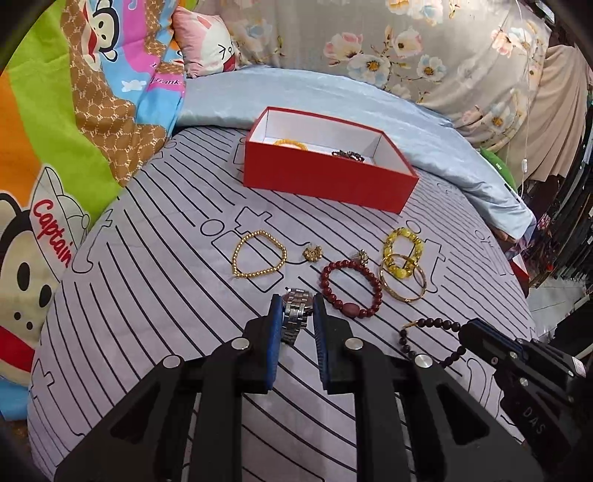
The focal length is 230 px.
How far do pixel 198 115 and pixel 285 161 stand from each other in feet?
0.88

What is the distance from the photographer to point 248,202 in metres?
0.27

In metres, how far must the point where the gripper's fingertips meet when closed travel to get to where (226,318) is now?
0.07

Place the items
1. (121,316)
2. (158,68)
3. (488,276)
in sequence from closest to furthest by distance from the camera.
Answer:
1. (121,316)
2. (488,276)
3. (158,68)

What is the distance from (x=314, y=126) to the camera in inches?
15.30

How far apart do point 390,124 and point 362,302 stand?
579mm

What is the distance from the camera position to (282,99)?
1.671 ft

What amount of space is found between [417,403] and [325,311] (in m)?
0.06

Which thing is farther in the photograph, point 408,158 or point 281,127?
point 408,158

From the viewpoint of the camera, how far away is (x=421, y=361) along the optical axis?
0.202ft

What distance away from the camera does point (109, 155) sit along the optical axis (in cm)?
26.3

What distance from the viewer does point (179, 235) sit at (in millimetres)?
214

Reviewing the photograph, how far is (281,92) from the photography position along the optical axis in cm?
56.6

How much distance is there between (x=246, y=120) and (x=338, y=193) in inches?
9.77

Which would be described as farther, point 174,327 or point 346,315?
point 346,315

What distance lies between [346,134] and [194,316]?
39.5 centimetres

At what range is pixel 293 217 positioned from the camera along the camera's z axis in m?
0.26

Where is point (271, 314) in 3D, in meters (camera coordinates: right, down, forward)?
(-0.012, 0.034, 0.101)

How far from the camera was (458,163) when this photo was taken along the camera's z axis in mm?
513

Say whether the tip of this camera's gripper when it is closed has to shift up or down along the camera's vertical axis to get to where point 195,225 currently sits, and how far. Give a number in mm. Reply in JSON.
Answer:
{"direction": "up", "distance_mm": 51}

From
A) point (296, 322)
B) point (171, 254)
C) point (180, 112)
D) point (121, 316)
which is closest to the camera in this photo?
point (296, 322)

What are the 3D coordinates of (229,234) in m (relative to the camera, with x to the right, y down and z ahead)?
(-0.069, -0.006, 0.227)

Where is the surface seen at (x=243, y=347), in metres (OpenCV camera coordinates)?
(-0.019, 0.039, 0.076)

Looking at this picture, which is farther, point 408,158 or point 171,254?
point 408,158

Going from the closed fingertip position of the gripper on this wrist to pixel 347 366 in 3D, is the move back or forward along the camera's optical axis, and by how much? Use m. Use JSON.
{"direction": "back", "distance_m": 0.062}

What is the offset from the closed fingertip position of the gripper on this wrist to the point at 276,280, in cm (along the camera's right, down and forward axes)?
(-1.8, 0.1, 7.4)

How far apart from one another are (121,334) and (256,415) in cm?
12.5
